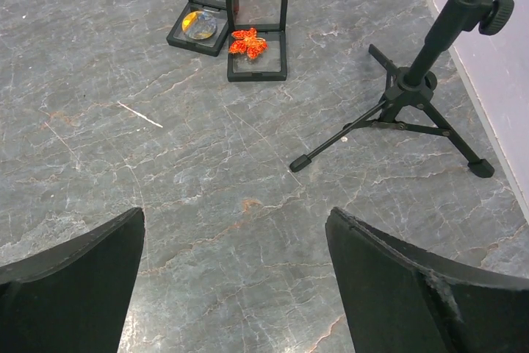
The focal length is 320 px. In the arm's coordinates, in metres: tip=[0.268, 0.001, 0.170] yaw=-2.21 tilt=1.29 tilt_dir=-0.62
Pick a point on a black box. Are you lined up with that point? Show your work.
Black box: at (266, 22)
Spot straight below the gripper: (248, 263)
Error right in the picture ≈ 0.026 m
Error up in the picture ≈ 0.301 m
Picture right, in the arm's axes = (cos(yaw), sin(yaw)) = (cos(-2.21), sin(-2.21)) = (-0.597, -0.803)
Picture up, in the arm's axes = (-sin(yaw), cos(yaw)) = (0.803, -0.597)
Move = error right × picture right + error up × picture up = 0.026 × (-0.597, -0.803) + 0.301 × (0.803, -0.597) = (0.226, -0.201) m
New position = tip + move = (0.268, 0.001) + (0.226, -0.201) = (0.494, -0.200) m
Distance to move = √(0.226² + (-0.201)²) = 0.302 m
Lined up (within 0.02 m)? 0.302 ≥ 0.02, so no
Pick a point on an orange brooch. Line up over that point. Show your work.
Orange brooch: at (249, 44)
Spot straight below the gripper: (248, 263)
Error right in the picture ≈ 0.004 m
Error up in the picture ≈ 0.249 m
Picture right, in the arm's axes = (cos(yaw), sin(yaw)) = (cos(-2.21), sin(-2.21)) = (-0.597, -0.803)
Picture up, in the arm's axes = (-sin(yaw), cos(yaw)) = (0.803, -0.597)
Move = error right × picture right + error up × picture up = 0.004 × (-0.597, -0.803) + 0.249 × (0.803, -0.597) = (0.198, -0.152) m
New position = tip + move = (0.268, 0.001) + (0.198, -0.152) = (0.466, -0.151) m
Distance to move = √(0.198² + (-0.152)²) = 0.250 m
Lined up already (within 0.02 m)? 0.250 ≥ 0.02, so no
